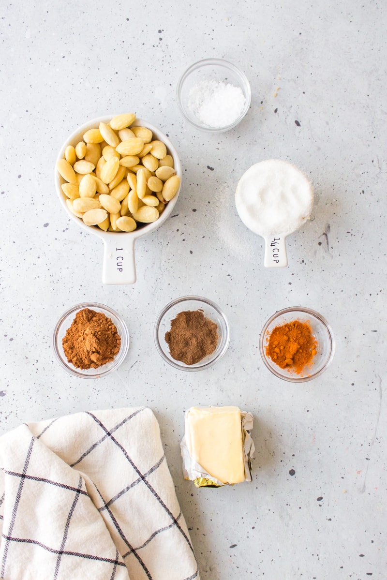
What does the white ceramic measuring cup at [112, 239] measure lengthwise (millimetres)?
137
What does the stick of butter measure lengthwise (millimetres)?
67
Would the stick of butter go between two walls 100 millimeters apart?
Yep.
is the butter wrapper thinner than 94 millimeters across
Yep.
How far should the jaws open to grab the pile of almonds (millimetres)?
92
